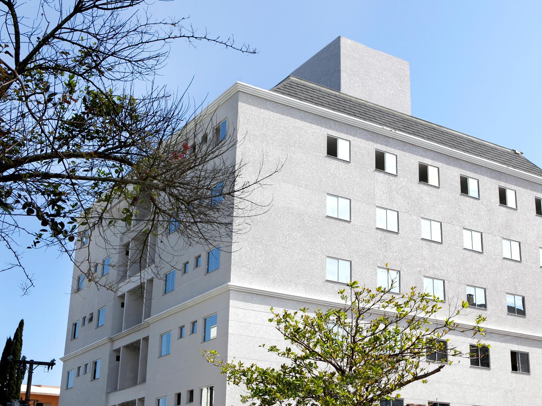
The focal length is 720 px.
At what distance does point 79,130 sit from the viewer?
1003 centimetres

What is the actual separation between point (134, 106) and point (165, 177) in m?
1.19

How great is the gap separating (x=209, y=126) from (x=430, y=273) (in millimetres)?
12037

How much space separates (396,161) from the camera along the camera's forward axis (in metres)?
33.6

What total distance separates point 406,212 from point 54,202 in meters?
24.9

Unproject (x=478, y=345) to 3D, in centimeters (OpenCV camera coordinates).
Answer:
(463, 318, 1611)

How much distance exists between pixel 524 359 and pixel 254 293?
14405 millimetres

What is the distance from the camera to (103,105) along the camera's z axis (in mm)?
10156

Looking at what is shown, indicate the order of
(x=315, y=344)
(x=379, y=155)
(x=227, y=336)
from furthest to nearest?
(x=379, y=155) → (x=227, y=336) → (x=315, y=344)

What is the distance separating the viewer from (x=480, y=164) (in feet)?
119

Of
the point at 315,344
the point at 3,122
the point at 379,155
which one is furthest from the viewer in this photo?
the point at 379,155

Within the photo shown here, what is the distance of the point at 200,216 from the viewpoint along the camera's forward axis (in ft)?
36.5

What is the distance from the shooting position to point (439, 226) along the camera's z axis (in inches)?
1328

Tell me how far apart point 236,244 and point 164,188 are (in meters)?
17.9

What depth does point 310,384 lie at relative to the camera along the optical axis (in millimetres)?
16995

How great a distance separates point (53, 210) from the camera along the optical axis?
9812 mm

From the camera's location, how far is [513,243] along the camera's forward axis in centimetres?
3588

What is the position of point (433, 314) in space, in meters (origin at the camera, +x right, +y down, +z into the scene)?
(6.99, 4.80, 31.03)

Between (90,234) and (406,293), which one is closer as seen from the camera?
(90,234)

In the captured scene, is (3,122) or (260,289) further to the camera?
(260,289)

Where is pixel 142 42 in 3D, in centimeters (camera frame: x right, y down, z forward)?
(-186, -231, 1038)

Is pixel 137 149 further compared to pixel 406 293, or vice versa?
pixel 406 293

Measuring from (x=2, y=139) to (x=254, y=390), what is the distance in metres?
10.4
